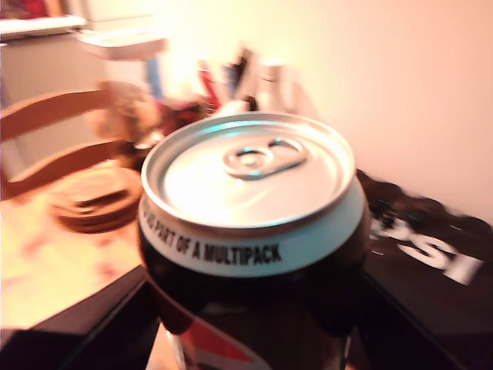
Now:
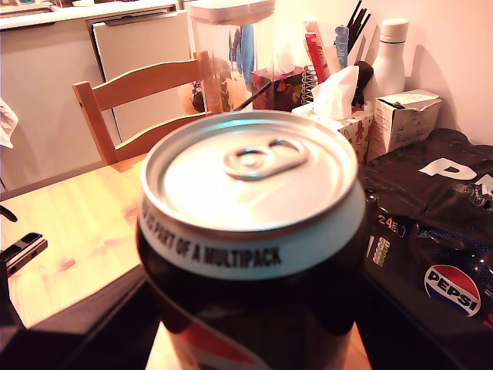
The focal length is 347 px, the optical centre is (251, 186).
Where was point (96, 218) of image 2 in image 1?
out of view
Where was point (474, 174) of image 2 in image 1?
hidden
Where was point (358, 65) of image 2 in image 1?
[247, 99]
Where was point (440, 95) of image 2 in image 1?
hidden
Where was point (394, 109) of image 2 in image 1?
hidden
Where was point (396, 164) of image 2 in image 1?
hidden
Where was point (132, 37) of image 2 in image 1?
[38, 58]
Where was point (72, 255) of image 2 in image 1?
out of view
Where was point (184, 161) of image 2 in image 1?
moved
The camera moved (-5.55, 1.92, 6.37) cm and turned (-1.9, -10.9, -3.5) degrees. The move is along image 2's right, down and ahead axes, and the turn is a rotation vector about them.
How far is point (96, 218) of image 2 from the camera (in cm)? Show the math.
In image 1: out of view, so can't triangulate
Depth by eye ≈ 61.6 cm
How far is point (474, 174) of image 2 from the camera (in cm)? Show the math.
In image 1: hidden, so can't triangulate
Depth by eye ≈ 45.5 cm
